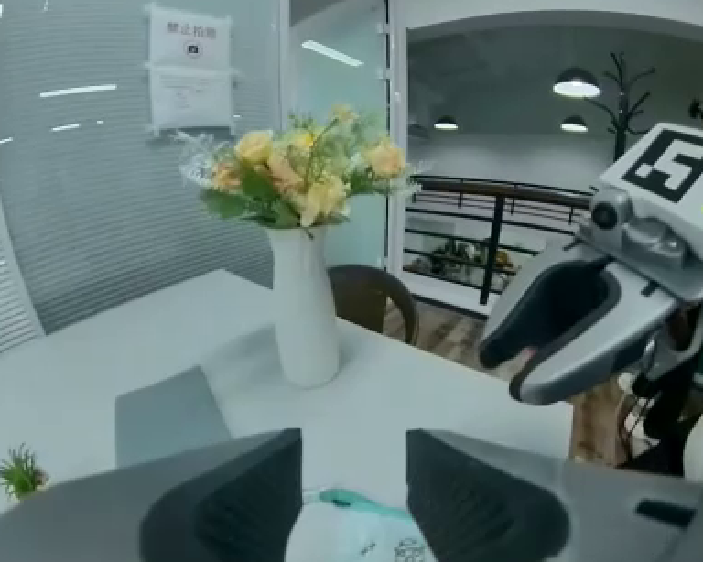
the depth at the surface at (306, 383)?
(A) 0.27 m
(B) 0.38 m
(B) 0.38 m
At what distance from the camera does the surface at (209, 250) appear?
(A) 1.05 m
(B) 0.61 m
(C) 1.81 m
(A) 1.05 m
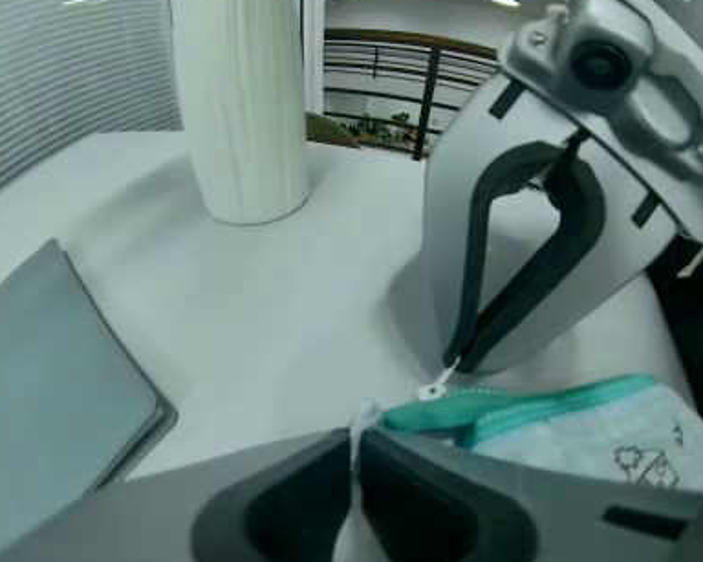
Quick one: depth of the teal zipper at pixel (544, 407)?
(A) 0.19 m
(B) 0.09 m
(B) 0.09 m
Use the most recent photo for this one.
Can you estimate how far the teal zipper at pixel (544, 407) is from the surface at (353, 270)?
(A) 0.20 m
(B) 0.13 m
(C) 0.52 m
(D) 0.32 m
(B) 0.13 m
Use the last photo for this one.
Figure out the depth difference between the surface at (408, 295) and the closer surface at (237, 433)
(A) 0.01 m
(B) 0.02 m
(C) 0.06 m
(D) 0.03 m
(C) 0.06 m
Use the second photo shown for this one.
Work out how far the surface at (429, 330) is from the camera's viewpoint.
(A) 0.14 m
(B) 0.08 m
(A) 0.14 m
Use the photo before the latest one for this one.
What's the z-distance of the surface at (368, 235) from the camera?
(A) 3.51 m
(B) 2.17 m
(B) 2.17 m
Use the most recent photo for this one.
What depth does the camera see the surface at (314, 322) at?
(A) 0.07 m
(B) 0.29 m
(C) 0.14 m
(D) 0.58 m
(C) 0.14 m
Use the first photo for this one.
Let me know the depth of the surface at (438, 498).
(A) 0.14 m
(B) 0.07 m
(B) 0.07 m
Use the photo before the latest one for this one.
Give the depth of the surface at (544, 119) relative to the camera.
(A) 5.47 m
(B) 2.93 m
(B) 2.93 m
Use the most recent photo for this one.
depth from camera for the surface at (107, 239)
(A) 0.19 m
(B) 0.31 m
(A) 0.19 m
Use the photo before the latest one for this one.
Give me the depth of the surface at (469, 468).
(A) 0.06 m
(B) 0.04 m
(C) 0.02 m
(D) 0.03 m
(A) 0.06 m
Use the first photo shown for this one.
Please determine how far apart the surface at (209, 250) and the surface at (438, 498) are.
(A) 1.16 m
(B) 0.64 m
(A) 1.16 m
